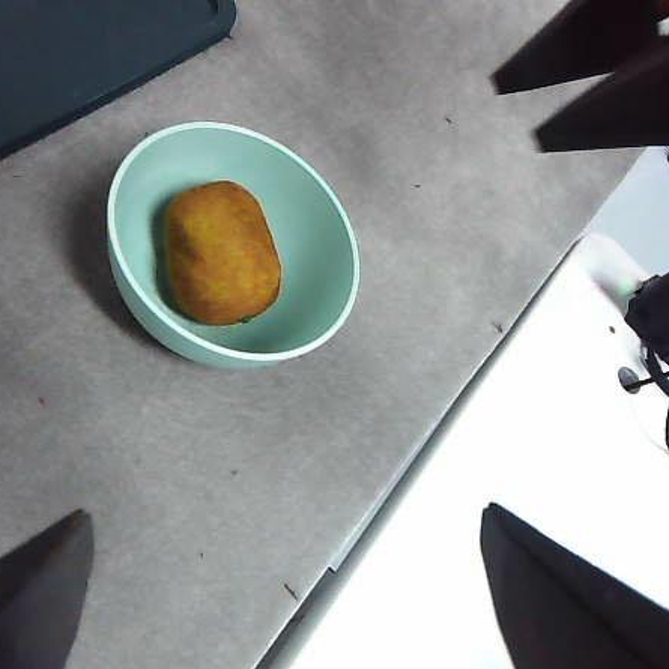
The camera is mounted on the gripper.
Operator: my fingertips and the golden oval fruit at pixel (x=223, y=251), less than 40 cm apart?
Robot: Yes.
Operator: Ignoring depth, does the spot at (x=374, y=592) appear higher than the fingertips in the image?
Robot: No.
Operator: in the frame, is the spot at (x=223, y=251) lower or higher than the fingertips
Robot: Higher.
